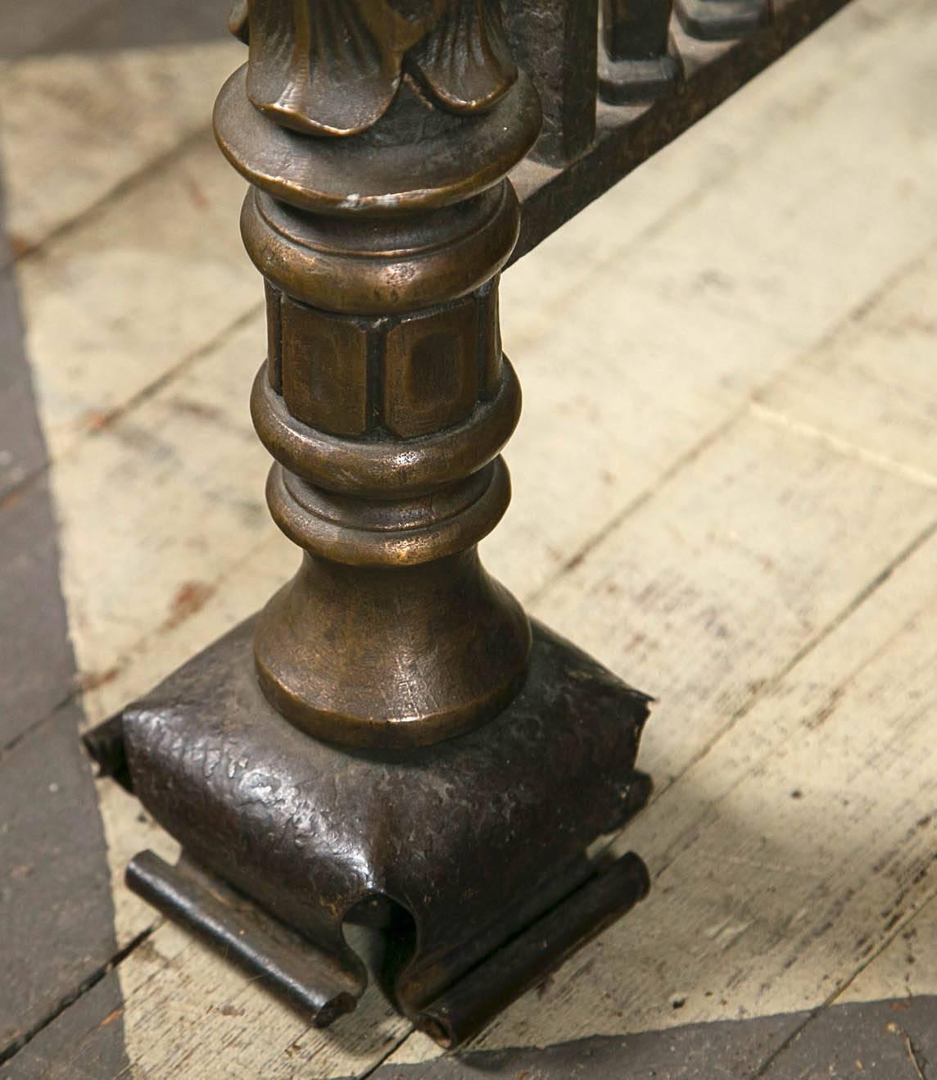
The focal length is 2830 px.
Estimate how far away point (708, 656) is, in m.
0.930
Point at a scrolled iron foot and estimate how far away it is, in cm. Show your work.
Position in the image: (387, 836)
Opposite edges: (102, 767), (642, 866)
Size in pixels = √((642 - 102)² + (866 - 767)²) = 549 px
True size ≈ 16.0 cm
Depth = focal length × true size / size in pixels = 2830 × 16.0 / 549 = 82.5 cm
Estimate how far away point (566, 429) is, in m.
1.028
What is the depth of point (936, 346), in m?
1.055
